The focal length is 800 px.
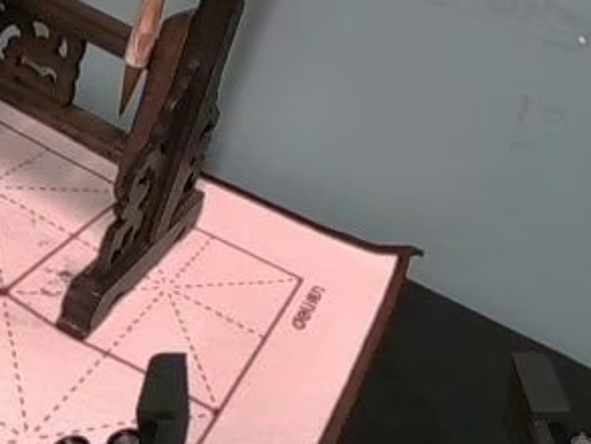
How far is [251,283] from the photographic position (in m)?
0.368

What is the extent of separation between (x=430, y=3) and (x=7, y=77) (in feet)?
0.633

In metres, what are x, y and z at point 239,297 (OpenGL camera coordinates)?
(-0.025, -0.032, -0.357)

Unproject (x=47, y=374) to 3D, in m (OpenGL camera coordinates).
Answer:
(-0.088, -0.053, -0.291)

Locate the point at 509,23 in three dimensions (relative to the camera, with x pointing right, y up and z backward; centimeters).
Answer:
(9.9, 9.2, -35.9)

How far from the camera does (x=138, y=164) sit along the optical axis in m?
0.288

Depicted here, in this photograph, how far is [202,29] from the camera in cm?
28.4

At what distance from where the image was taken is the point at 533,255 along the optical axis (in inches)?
16.02

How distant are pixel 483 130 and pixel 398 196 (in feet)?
0.189

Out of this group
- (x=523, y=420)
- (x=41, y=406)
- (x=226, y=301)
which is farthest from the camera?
(x=226, y=301)

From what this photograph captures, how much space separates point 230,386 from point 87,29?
149mm

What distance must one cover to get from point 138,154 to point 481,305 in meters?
0.220

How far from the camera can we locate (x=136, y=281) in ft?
1.108

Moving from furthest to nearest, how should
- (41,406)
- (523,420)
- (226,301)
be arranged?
1. (226,301)
2. (41,406)
3. (523,420)

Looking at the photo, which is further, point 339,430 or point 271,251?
point 271,251

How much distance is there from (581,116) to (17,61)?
10.02 inches

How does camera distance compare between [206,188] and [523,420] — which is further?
[206,188]

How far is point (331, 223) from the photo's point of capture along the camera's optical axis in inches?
17.04

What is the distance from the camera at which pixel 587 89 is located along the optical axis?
1.186 feet

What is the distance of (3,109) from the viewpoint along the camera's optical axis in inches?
16.21

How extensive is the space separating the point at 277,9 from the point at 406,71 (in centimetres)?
7.2

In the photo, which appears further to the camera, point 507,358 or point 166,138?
point 507,358

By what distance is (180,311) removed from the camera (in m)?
0.339
